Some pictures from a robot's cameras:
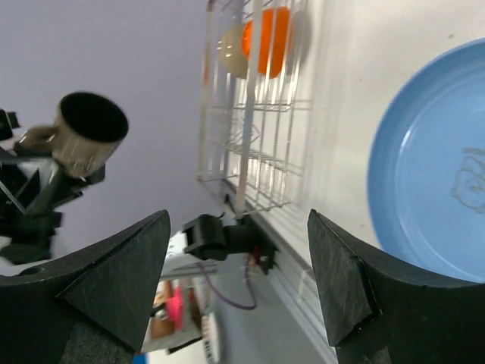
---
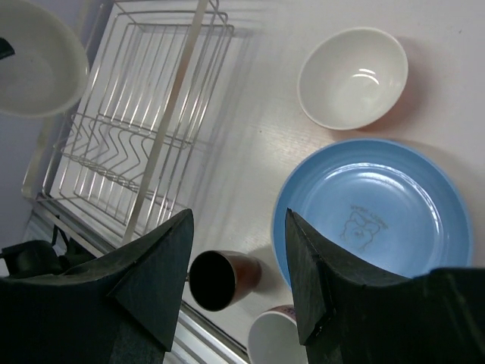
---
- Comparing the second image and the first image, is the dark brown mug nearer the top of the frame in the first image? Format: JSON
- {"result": "yes"}
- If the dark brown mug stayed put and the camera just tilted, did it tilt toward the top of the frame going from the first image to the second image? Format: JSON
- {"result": "yes"}
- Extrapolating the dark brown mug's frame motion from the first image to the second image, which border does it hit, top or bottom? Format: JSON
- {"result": "bottom"}
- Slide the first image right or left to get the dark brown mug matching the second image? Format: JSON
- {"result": "right"}
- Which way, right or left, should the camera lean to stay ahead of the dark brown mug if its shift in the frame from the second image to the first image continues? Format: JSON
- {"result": "left"}
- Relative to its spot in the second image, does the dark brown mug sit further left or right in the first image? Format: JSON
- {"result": "left"}
